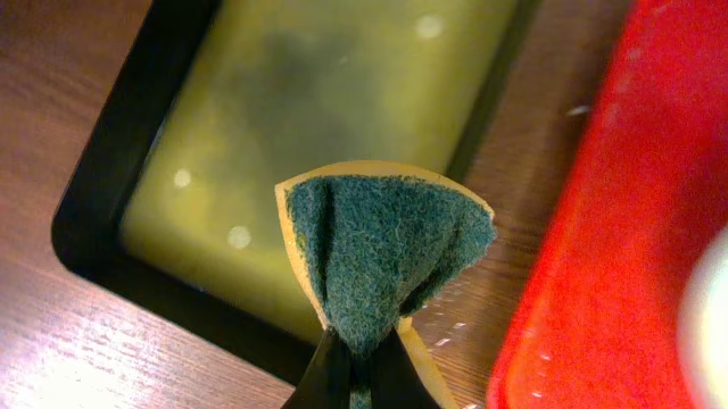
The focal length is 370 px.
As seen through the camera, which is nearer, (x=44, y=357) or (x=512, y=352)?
(x=512, y=352)

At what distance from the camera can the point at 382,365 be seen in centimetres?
6.7

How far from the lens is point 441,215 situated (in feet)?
0.273

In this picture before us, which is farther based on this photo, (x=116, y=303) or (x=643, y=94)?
(x=116, y=303)

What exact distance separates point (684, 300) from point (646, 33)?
0.151 metres

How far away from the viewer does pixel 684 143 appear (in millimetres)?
203

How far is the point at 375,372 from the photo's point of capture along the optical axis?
65 millimetres

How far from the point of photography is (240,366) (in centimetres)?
21.9

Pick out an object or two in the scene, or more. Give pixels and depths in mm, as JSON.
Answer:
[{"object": "sponge", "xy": [381, 245], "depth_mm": 78}]

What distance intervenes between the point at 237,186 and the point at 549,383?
0.210 meters

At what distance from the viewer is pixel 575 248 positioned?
20.4 centimetres

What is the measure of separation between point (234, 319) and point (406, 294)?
0.160 m

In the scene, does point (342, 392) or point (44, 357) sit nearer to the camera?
point (342, 392)

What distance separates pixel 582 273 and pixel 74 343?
30.9 cm

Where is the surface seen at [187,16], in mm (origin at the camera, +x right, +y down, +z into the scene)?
(-104, -111, 214)

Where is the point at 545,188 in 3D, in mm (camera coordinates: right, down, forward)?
(103, -10, 210)

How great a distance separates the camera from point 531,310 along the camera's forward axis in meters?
0.204

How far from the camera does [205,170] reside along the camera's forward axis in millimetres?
226
